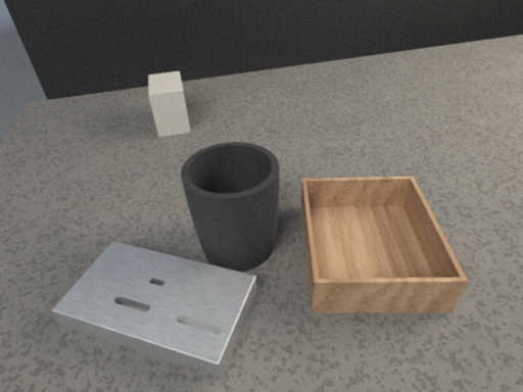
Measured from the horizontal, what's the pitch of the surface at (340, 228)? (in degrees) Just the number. 0
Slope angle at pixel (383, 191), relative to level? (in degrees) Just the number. 90
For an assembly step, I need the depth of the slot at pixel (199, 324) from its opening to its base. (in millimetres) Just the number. 4
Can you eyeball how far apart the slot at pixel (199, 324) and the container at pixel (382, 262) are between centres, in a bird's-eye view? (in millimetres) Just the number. 140
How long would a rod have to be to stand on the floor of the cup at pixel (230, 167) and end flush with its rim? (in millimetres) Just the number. 74
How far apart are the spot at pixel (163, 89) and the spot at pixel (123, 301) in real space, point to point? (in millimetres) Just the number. 266
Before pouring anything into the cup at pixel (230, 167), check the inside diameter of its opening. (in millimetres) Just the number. 59
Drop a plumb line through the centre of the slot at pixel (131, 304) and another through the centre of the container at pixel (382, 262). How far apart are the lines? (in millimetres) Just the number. 176
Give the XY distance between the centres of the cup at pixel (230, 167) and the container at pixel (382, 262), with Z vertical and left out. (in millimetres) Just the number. 102
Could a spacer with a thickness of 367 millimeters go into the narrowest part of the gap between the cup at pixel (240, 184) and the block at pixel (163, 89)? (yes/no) No.
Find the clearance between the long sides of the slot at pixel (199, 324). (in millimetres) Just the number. 5
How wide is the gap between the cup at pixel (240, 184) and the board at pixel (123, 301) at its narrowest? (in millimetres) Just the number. 8
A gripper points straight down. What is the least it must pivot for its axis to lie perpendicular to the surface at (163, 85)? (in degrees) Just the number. 0
